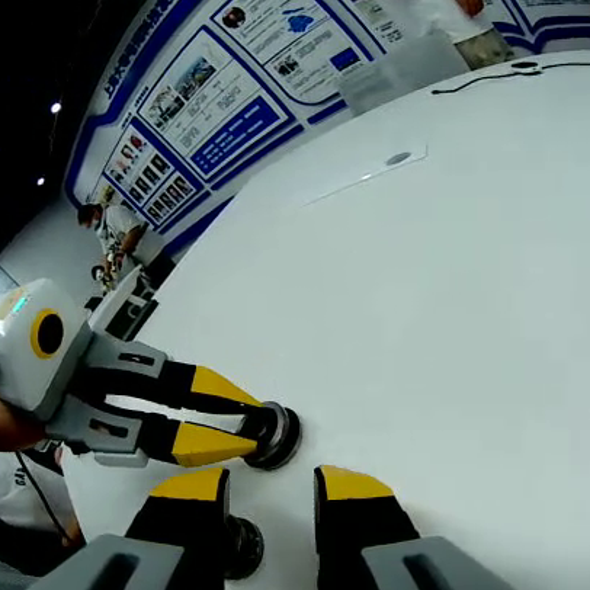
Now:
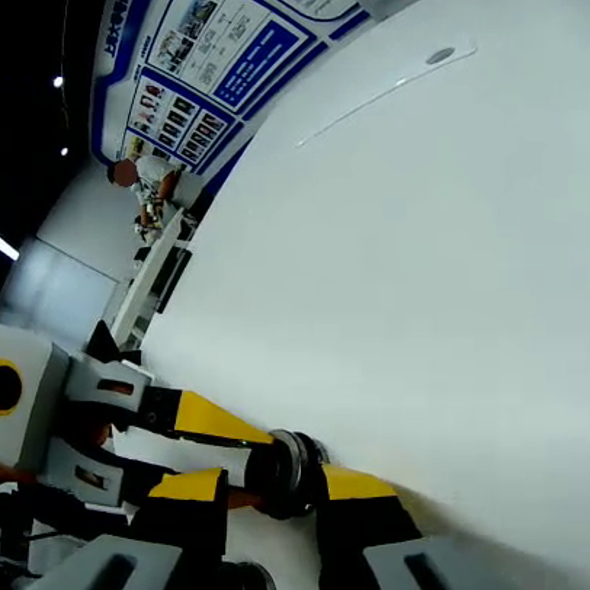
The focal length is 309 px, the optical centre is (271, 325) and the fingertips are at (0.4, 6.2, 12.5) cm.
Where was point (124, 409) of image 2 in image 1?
[145, 375]
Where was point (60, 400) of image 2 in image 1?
[79, 365]
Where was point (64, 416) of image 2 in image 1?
[81, 379]
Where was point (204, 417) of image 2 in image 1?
[213, 385]
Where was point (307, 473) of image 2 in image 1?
[288, 436]
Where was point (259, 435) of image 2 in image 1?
[254, 402]
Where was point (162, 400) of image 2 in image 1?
[175, 374]
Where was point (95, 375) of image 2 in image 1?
[116, 349]
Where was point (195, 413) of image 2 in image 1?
[207, 381]
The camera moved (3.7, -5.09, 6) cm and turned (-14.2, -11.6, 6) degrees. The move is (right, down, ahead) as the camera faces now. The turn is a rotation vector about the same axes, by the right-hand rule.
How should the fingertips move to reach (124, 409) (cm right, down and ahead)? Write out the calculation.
In image 1: (145, 375)
Lens distortion: significant, but it mostly cancels in the depth
With the camera's turn undone = (145, 375) rotated by (14.2, 11.6, -6) degrees = (216, 306)
Disparity in y = 306 − 409 = -103 px
Pixels from centre = 306 − 325 = -19 px
Depth = (focal length × move down − pixels from centre × move ahead) ÷ disparity = (309 × (-5.09) − (-19) × 6) ÷ (-103) = (-1572.81 − (-114)) ÷ (-103) = -1458.81 ÷ (-103) = 14.2 cm
Right of the camera ≈ -7.6 cm
Down from the camera ≈ 4.3 cm
Offset = (right, down, depth) − fingertips = (-7.6, 4.3, 14.2) − (0.4, 6.2, 12.5) = (-8.0, -1.9, 1.7) cm
Would closing now pinch that exact spot? no
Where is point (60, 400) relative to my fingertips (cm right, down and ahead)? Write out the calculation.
In image 1: (79, 365)
Lens distortion: too large to triangulate
Depth by eye ≈ 14.1 cm
Right of the camera ≈ -12.0 cm
Down from the camera ≈ 4.3 cm
Offset = (right, down, depth) − fingertips = (-12.0, 4.3, 14.1) − (0.4, 6.2, 12.5) = (-12.4, -1.9, 1.6) cm
Would closing now pinch that exact spot? no
